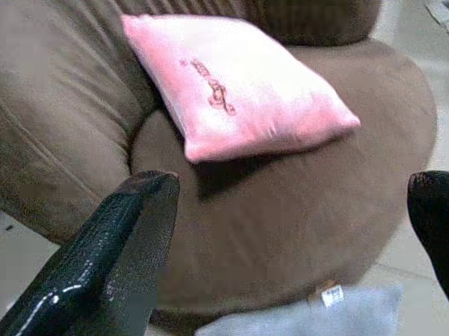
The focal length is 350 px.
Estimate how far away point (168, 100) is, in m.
0.51
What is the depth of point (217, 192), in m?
0.53
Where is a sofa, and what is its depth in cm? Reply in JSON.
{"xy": [276, 225], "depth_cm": 48.8}
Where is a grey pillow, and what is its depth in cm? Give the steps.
Position in the image: (311, 328)
Edge pixels: (210, 323), (397, 323)
Size in the image = 397 - 210 = 187 px
True size ~ 24.6 cm
Depth = focal length * true size / size in the image = 350 * 24.6 / 187 = 46.0 cm
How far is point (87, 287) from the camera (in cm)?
5.7
